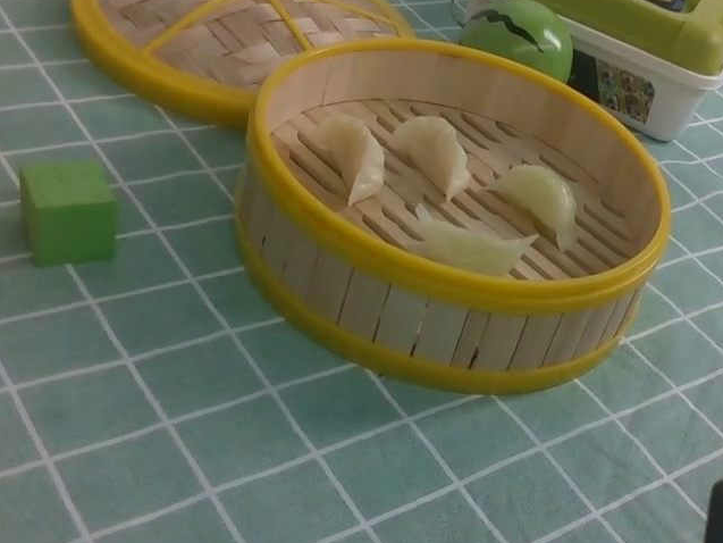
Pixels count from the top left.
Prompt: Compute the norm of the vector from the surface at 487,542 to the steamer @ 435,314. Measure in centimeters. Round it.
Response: 10

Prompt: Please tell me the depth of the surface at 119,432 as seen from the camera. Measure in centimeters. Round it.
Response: 43

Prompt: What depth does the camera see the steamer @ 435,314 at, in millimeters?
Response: 453

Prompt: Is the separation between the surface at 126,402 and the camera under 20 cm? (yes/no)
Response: No

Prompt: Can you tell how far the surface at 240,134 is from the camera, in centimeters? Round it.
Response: 63

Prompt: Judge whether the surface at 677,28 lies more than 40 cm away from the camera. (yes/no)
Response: Yes

